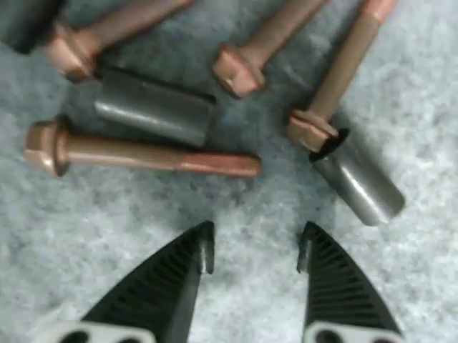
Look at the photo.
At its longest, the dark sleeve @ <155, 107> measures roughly 3.6 cm.
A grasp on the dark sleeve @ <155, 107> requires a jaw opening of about 1.7 cm.
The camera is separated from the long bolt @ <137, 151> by 11.0 cm.
